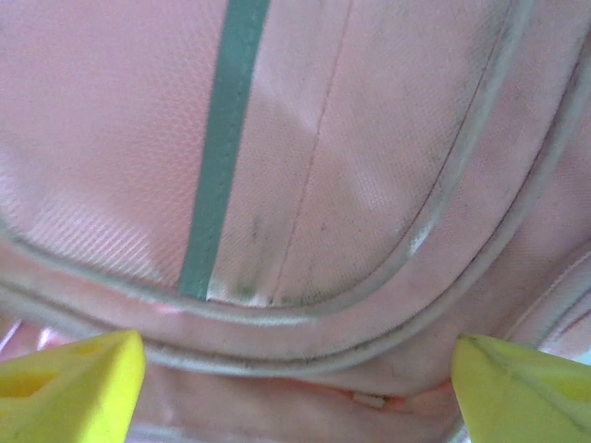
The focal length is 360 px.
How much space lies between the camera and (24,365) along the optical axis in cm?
7.3

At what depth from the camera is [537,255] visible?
0.11 meters

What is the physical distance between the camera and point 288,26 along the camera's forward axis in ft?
0.30

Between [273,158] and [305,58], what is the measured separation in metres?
0.03

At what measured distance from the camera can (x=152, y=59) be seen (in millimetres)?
96

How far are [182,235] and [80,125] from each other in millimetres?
43

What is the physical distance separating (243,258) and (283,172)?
1.12 inches

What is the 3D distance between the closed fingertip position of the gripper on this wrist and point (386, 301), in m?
0.04

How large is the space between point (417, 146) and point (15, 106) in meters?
0.11

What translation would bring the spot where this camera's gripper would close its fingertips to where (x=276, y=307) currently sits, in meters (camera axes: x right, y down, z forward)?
(-0.007, -0.007, 0.019)

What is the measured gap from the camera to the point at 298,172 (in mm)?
102

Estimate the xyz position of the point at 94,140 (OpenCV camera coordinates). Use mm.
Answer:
(-58, -23, 104)

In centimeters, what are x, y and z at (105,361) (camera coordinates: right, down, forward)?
(-4.1, 3.0, 7.8)

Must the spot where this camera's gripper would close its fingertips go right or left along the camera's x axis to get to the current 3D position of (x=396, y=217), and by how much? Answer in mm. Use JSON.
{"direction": "right", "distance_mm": 28}

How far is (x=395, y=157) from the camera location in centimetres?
10.0

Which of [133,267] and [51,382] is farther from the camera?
[133,267]

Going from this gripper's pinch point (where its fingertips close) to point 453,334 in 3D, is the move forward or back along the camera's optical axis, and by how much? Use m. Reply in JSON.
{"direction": "forward", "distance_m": 0.023}

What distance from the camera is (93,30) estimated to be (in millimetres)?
96

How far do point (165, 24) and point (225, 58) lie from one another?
1.8 centimetres

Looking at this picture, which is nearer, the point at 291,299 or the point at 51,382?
the point at 51,382

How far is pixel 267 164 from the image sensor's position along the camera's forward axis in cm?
10.2

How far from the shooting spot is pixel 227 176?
0.10 meters

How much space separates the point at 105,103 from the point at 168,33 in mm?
27

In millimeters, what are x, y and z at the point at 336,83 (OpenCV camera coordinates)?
(11, -36, 95)
